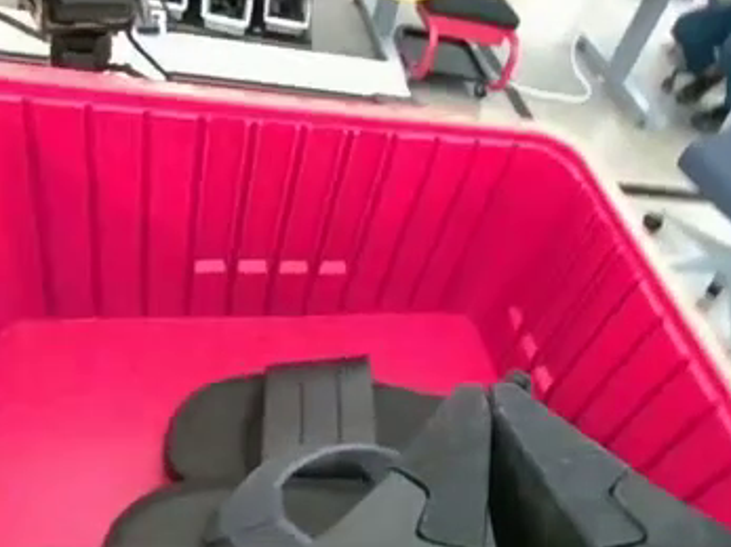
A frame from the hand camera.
Where along the depth axis is pixel <66, 30>, counting from the camera (centimeters)? Roughly is fine.
Answer:
around 65 centimeters
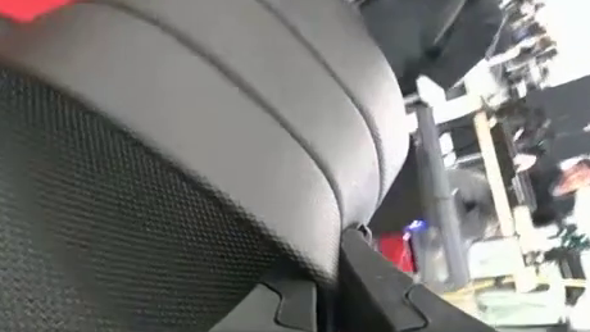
Where along the depth axis is pixel <7, 135>, counting from the camera (centimeters)? Roughly is fine.
Answer:
around 10 centimeters
